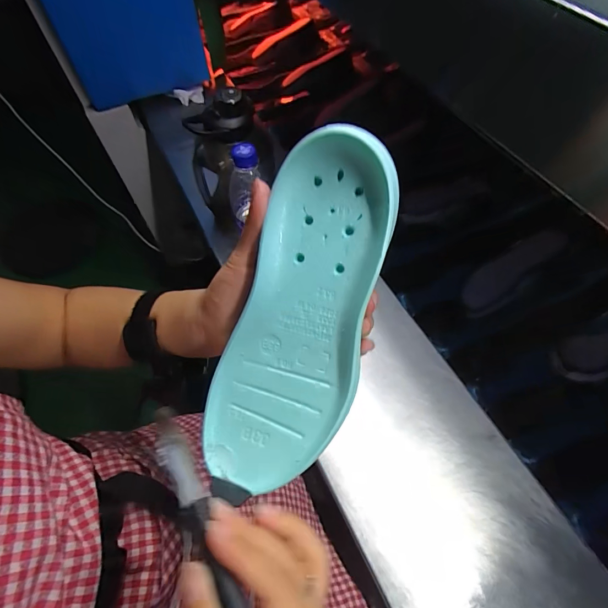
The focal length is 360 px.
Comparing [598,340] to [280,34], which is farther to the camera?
[280,34]

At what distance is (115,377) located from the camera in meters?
0.55

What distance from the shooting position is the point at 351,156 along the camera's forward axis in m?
0.20

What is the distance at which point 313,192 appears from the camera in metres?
0.22

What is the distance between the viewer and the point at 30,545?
0.724ft

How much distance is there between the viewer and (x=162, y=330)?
286 mm

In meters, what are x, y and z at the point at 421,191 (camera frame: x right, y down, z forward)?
(0.241, -0.231, 0.754)

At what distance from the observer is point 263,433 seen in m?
0.24

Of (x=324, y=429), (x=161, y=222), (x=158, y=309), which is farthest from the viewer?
(x=161, y=222)

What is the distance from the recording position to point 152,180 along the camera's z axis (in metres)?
1.24

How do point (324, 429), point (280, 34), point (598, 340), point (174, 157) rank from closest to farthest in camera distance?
1. point (324, 429)
2. point (598, 340)
3. point (174, 157)
4. point (280, 34)

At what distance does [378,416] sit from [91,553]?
1.176 ft

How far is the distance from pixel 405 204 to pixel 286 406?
59.2 centimetres

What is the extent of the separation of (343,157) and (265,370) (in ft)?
0.47

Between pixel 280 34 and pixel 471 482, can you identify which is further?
pixel 280 34

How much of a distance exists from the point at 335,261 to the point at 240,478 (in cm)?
15.4

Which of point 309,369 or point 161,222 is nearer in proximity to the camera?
point 309,369

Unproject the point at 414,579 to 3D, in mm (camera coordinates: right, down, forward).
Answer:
(126, 313, 412)

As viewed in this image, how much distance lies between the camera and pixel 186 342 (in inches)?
11.18

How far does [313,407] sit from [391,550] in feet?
1.01

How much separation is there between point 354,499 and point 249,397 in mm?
297

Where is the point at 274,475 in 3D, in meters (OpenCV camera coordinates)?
(-0.019, 0.112, 0.235)

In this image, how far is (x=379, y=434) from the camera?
498 millimetres
